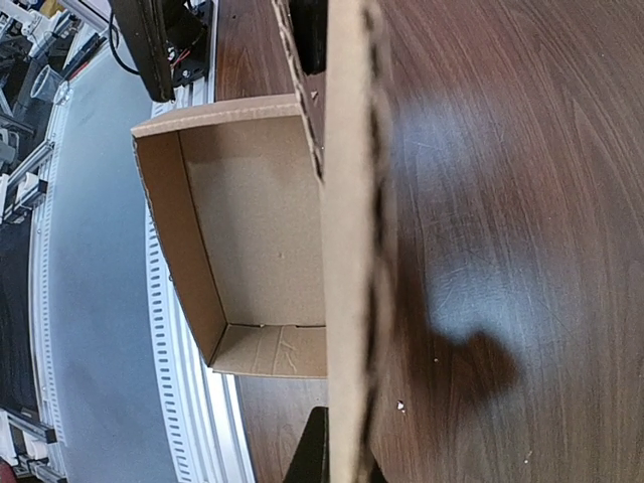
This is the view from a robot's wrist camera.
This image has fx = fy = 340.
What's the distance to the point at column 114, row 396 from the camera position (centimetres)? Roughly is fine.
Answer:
Roughly 41 cm.
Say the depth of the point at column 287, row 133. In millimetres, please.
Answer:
About 165 mm.
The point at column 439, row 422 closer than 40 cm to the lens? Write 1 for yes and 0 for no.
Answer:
1
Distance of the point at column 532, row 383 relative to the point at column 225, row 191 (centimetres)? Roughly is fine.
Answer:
29 cm or so.
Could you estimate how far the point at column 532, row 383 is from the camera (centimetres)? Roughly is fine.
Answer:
I'd estimate 25 cm.
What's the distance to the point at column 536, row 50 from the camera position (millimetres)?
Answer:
305 mm.
